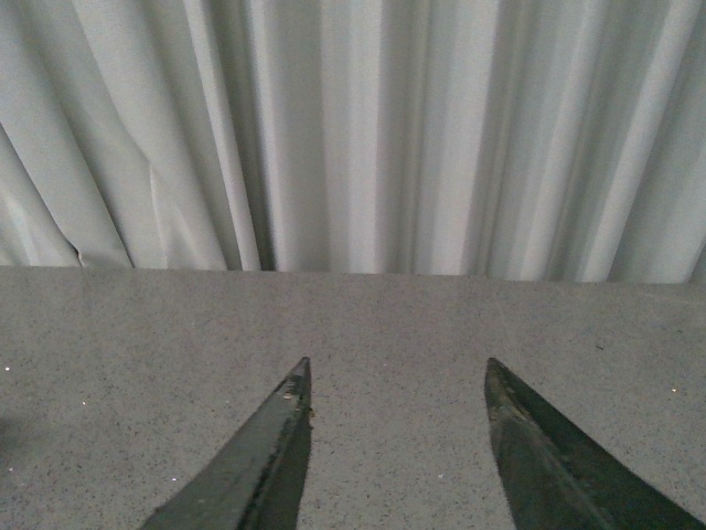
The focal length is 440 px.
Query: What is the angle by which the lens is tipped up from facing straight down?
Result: About 60°.
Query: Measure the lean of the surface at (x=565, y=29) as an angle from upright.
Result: About 1°.
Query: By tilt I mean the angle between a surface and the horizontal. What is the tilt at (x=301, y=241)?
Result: About 88°.
